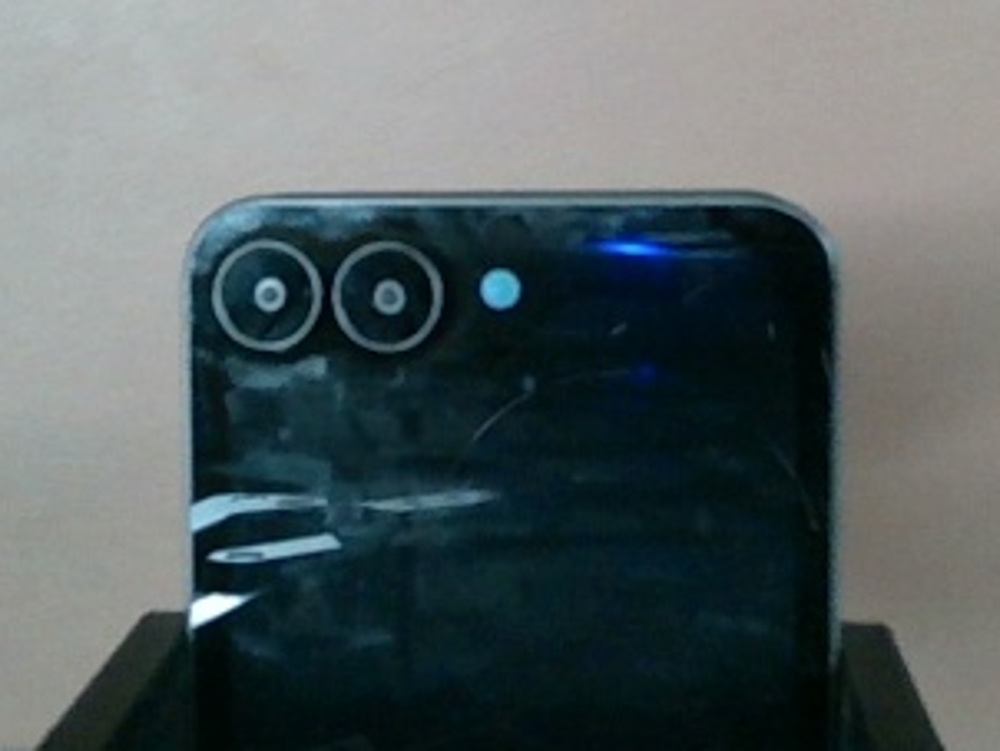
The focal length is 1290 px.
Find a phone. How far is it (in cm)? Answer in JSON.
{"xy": [518, 613], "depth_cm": 15.9}
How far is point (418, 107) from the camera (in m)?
0.30
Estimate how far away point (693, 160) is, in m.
0.30
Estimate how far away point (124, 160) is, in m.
0.30
